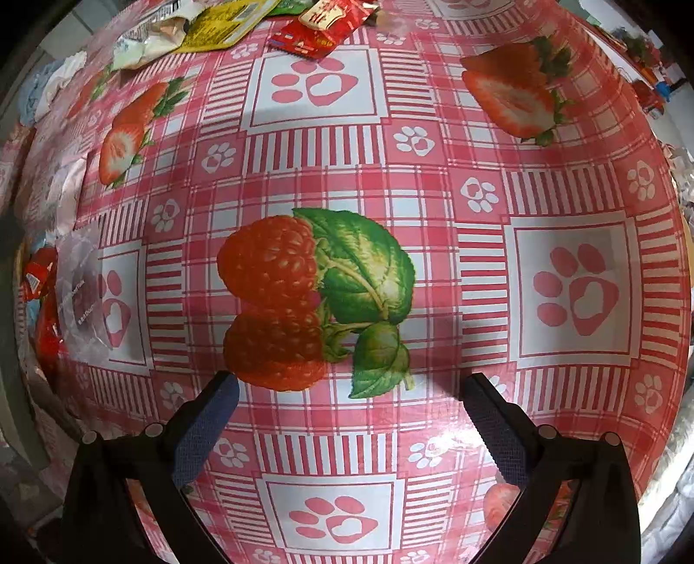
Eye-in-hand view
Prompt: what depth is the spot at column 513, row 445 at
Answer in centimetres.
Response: 6.4 centimeters

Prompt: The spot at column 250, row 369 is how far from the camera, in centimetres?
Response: 13.0 centimeters

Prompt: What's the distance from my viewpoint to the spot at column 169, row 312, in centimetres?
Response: 13.0 centimeters

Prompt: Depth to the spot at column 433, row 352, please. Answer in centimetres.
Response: 12.9 centimeters

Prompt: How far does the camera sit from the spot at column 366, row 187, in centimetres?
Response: 13.1 centimeters

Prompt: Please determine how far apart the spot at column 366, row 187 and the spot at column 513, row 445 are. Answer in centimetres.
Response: 13.1 centimeters

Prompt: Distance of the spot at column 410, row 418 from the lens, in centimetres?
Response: 13.0 centimeters

